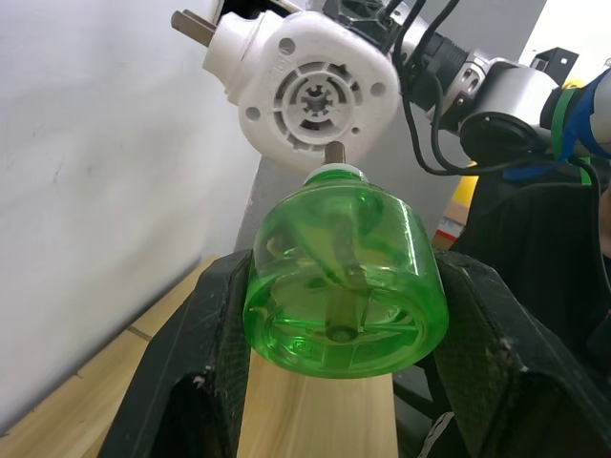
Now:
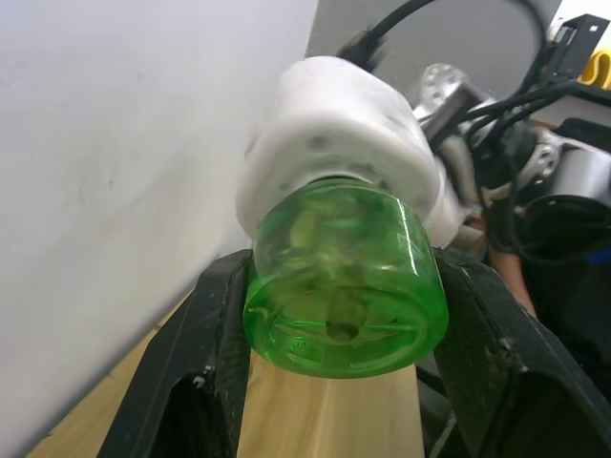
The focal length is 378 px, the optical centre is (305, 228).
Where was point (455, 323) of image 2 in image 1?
on the gripper
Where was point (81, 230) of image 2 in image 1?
[56, 219]
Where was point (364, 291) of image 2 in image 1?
on the gripper
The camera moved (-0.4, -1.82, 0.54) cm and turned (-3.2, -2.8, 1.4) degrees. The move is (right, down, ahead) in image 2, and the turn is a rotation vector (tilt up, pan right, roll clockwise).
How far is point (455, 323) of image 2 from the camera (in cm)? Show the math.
Match in image 1: it moves with the camera, so can't triangulate
Estimated depth ≈ 7.4 cm
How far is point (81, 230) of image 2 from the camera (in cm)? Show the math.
Match in image 1: (56, 219)
Lens distortion: small
With the camera's turn undone = (56, 219) rotated by (3.2, 2.8, -1.4) degrees = (81, 204)
Parallax in y = 204 - 230 = -26 px
Pixels from centre = 204 - 228 = -24 px
Depth = (focal length × move down - pixels from centre × move ahead) / parallax = (378 × (-1.82) - (-24) × 0.54) / (-26) = (-687.96 - (-12.96)) / (-26) = -675 / (-26) = 26.0 cm
